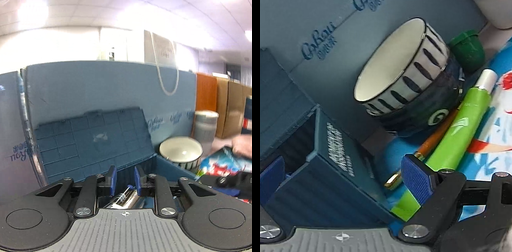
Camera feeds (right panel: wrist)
Which one is deeper in the image, the box seen at (340, 168) or the green cap seen at (468, 50)? Use a full sentence. Answer: In this photo, of the green cap seen at (468, 50) and the box seen at (340, 168), the more distant one is the green cap.
How far away from the viewer does the spot at pixel (500, 88) sit? Use a full sentence. Answer: Measured from the camera, the spot at pixel (500, 88) is 230 millimetres away.
From this vantage point, how far off is the spot at pixel (292, 152)? Use a full sentence. Answer: The scene depth at the spot at pixel (292, 152) is 273 millimetres.
Kindly provide the distance between the thin brown brush seen at (431, 144) and the green cap seen at (468, 50). Use a full sentence. Answer: In the real scene, the thin brown brush seen at (431, 144) and the green cap seen at (468, 50) are separated by 115 millimetres, point to point.
